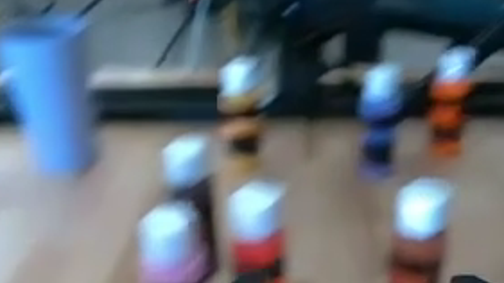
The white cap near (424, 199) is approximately 3.0 cm in width.
